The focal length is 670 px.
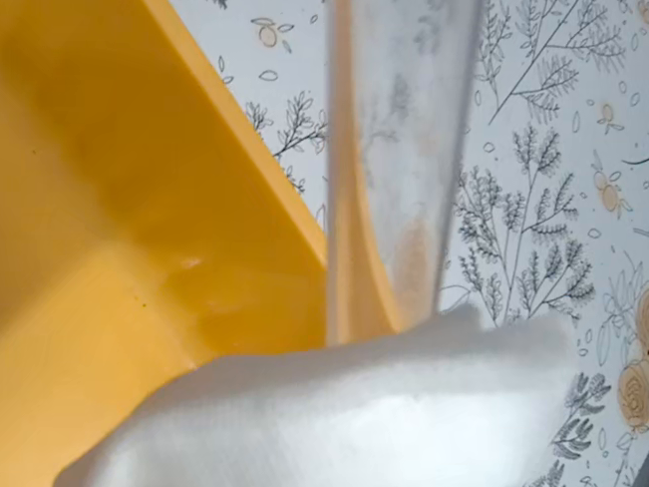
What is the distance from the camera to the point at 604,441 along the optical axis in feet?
1.099

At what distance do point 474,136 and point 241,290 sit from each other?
0.166 m

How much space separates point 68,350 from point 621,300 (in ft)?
0.910

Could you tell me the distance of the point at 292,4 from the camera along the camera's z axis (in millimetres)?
256

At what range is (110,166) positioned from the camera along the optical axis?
173 millimetres

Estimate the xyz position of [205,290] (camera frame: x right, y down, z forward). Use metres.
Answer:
(-0.034, 0.012, 0.186)

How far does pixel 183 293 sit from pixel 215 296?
12 millimetres

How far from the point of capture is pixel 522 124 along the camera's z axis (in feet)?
1.103

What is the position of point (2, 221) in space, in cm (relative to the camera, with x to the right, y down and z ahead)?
(-8.6, -0.6, 16.6)

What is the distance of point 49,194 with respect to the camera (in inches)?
6.94

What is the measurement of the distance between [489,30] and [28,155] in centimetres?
22.7

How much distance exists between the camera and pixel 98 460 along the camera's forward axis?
8.6cm

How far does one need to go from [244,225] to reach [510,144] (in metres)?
0.196

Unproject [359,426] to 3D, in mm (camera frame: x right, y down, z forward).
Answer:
(4, 23, 95)

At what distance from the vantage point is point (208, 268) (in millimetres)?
180

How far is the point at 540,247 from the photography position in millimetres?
329

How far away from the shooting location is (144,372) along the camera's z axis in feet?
0.619

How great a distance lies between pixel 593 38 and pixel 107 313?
11.92 inches
